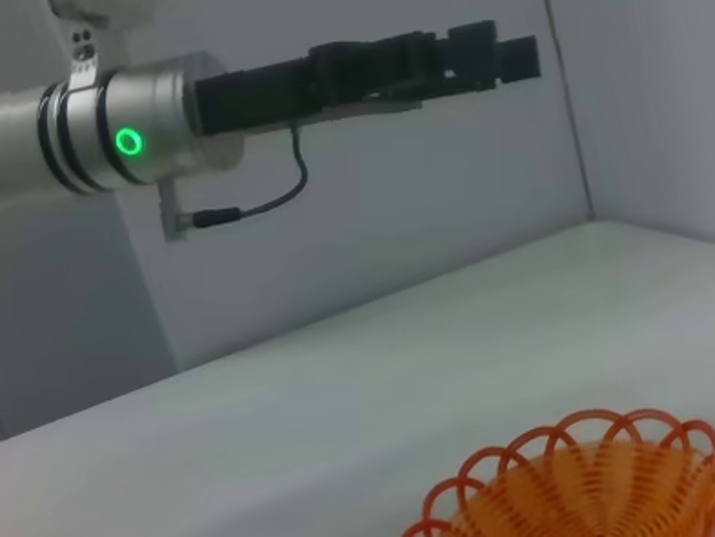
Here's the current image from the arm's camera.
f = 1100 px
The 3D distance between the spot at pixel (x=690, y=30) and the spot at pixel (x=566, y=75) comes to 18 cm.
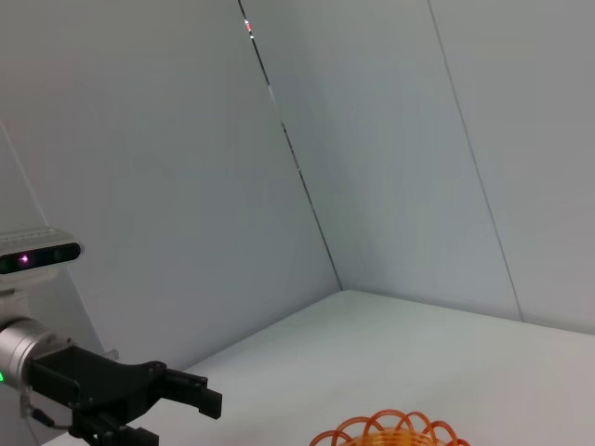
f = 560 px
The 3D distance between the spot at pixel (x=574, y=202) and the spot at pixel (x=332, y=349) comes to 36 cm.
